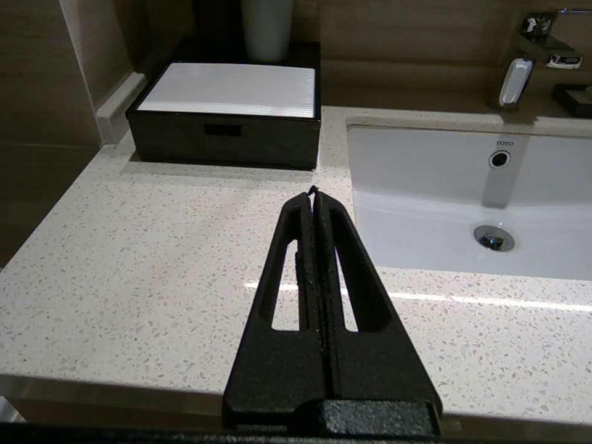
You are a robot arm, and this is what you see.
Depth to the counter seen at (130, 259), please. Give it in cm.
35.5 centimetres
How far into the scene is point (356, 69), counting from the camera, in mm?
652 millimetres
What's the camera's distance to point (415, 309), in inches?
12.8 inches
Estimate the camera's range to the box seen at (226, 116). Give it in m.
0.428 metres
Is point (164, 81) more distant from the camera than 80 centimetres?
no
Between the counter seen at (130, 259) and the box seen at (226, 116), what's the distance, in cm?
18.0 centimetres
